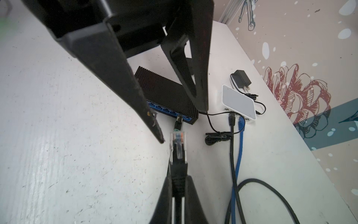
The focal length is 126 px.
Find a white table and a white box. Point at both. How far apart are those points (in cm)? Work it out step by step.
White table: at (58, 135), depth ≈ 17.5 cm
White box: at (238, 101), depth ≈ 32.4 cm
Offset in the image plane ≈ 32.7 cm
Depth offset = 32.4 − 17.5 = 14.9 cm
Total distance = √(offset in the image plane² + depth offset²) = √(32.7² + 14.9²) = 35.9 cm
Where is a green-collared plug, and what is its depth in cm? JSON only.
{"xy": [178, 124], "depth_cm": 23.6}
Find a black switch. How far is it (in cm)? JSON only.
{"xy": [164, 91], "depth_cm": 24.7}
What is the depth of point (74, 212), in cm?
14.7
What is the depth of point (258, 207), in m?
0.23
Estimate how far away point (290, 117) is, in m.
0.45
